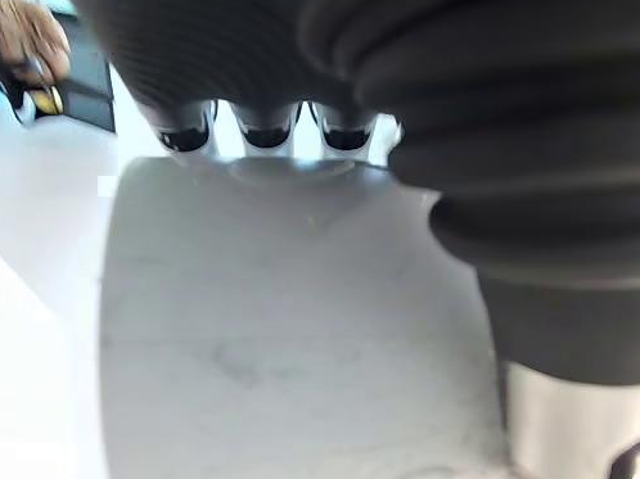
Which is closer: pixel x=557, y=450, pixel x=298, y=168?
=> pixel x=557, y=450
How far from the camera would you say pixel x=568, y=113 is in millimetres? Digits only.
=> 45
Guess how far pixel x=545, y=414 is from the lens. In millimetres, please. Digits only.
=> 66
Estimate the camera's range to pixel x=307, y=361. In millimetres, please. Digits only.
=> 80
